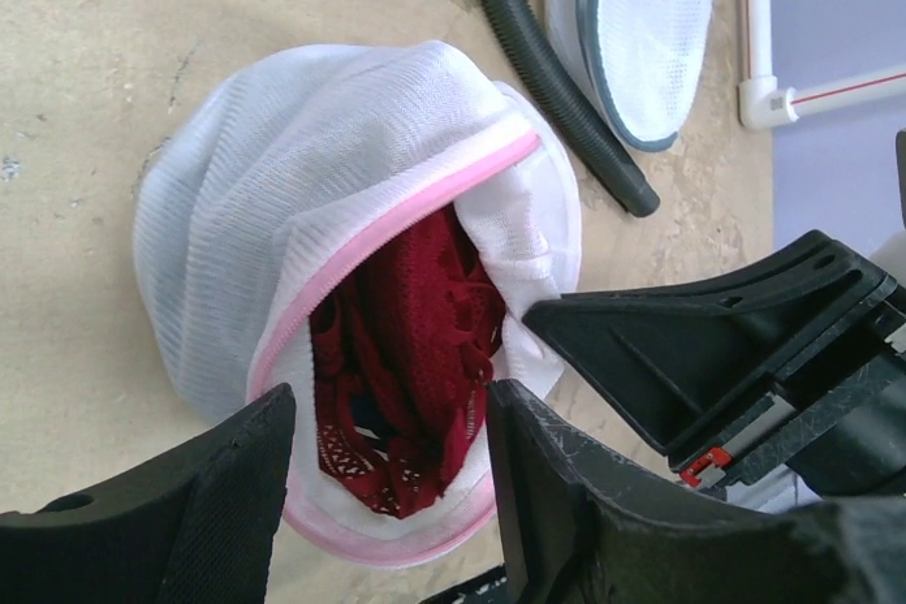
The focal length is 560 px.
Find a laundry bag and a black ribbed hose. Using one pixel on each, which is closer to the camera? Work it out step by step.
Laundry bag: at (357, 232), depth ≈ 13.7 cm
Black ribbed hose: at (568, 108), depth ≈ 36.4 cm
Comparison: 13.7 < 36.4
Closer: laundry bag
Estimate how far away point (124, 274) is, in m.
0.22
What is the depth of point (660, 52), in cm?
39.2
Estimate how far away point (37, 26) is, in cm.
20.2
